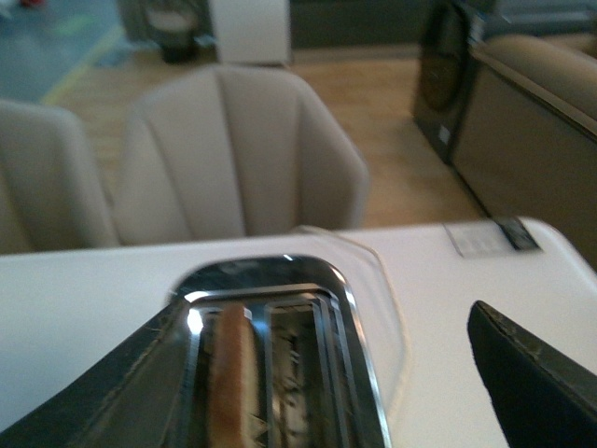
1. depth of the beige chair at column 242, row 159
A rough figure will do. Don't use digits.
Seven hundred eighty-four millimetres
2. Which object, the point at column 548, row 284 or the point at column 380, row 425, has more distance to the camera?
The point at column 548, row 284
3. What's the range from the camera to the point at column 217, row 303? A rough figure will do. Don't use digits.
Two hundred ninety-three millimetres
4. Which has the larger distance to the camera, the point at column 204, row 162 or the point at column 96, row 415?
The point at column 204, row 162
